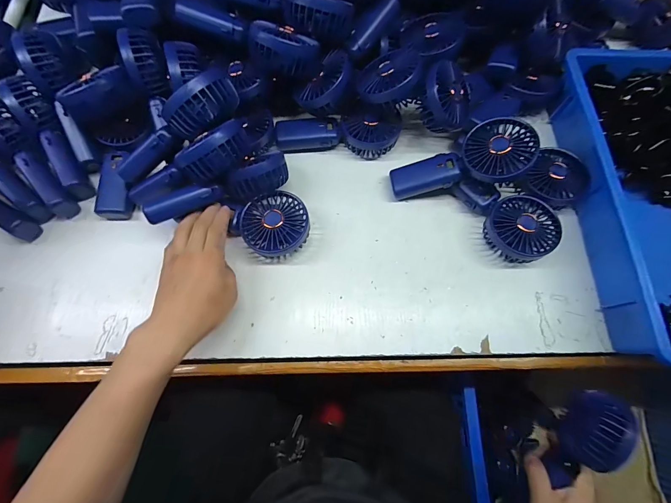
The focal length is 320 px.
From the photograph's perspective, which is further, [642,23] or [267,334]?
[642,23]

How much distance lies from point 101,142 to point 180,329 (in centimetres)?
31.8

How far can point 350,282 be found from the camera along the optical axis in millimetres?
426

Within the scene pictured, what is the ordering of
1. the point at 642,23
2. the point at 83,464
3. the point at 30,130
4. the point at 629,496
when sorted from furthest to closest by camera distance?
the point at 629,496, the point at 642,23, the point at 30,130, the point at 83,464

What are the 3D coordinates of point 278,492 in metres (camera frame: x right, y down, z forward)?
(-0.074, 0.314, 0.420)

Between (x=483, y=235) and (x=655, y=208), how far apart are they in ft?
0.86

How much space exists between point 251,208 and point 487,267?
1.084ft

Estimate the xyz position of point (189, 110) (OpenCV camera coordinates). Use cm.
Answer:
(-15.8, -15.3, 34.7)

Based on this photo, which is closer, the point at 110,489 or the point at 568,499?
the point at 110,489

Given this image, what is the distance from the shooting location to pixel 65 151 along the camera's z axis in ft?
1.45

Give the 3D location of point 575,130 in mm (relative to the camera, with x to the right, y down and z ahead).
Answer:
(343, -173, 462)

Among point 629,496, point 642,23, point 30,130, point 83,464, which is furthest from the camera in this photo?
point 629,496

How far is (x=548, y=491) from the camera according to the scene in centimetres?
40.3

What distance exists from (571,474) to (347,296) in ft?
1.17

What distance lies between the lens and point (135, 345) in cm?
31.4

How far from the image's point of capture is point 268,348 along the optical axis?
1.308ft

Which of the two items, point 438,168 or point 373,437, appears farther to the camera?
point 373,437

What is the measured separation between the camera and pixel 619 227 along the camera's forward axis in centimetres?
38.7

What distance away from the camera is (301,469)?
46.8 centimetres

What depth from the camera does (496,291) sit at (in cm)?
43.6

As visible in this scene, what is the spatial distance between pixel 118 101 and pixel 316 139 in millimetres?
265

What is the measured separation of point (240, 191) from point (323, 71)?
199 mm

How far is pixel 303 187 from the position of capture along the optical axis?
1.547 feet
